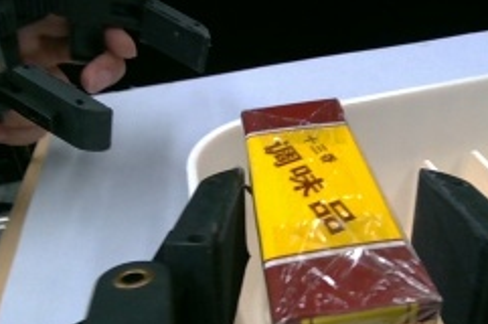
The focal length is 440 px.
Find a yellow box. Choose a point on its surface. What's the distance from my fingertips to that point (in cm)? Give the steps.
Where the fingertips would meet: at (324, 204), depth ~ 11.0 cm
Yellow box: at (335, 252), depth ~ 7.7 cm
Ahead = object depth - fingertip depth = 7.7 - 11.0 = -3.3 cm
Right of the fingertips ~ -0.1 cm
Down from the fingertips ~ 0.7 cm
Total distance = sqrt(ahead**2 + right**2 + down**2) = sqrt((-3.3)**2 + (-0.1)**2 + 0.7**2) = 3.4 cm
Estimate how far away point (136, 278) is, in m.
0.07
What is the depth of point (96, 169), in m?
0.30
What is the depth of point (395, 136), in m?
0.17
